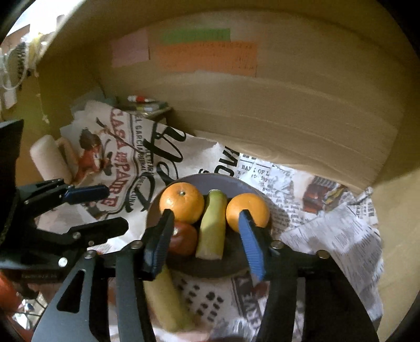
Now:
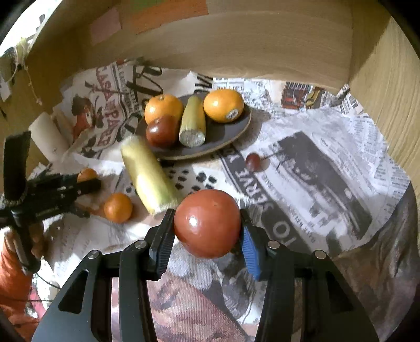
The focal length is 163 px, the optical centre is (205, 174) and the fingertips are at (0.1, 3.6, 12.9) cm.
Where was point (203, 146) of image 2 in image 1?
[217, 264]
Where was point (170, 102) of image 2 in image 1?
[192, 202]
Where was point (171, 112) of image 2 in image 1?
[191, 214]
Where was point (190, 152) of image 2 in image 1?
[204, 269]
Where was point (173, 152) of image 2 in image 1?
[187, 263]
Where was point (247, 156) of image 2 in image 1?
[256, 285]
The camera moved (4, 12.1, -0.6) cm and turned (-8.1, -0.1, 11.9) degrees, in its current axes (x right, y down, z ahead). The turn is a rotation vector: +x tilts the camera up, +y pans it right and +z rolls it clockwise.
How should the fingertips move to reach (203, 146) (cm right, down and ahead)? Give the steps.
In image 1: (217, 264)
Lens distortion: too large to triangulate
Depth ≈ 21.3 cm
Right of the camera = (x − centre x) × depth ÷ focal length = (203 − 205) × 21.3 ÷ 163 = -0.3 cm
Down from the camera = (y − centre y) × depth ÷ focal length = (146 − 174) × 21.3 ÷ 163 = -3.7 cm
Offset = (right, down, depth) − fingertips = (-0.3, -3.7, 21.3) − (0.1, 3.6, 12.9) = (-0.4, -7.3, 8.4) cm
Would closing now pinch that exact spot? no
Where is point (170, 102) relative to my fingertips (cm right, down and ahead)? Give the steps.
In image 1: (192, 202)
Lens distortion: too large to triangulate
Depth ≈ 22.9 cm
Right of the camera ≈ -5.4 cm
Down from the camera ≈ -11.1 cm
Offset = (right, down, depth) − fingertips = (-5.4, -11.1, 22.9) − (0.1, 3.6, 12.9) = (-5.5, -14.7, 10.0) cm
Would closing now pinch that exact spot? no
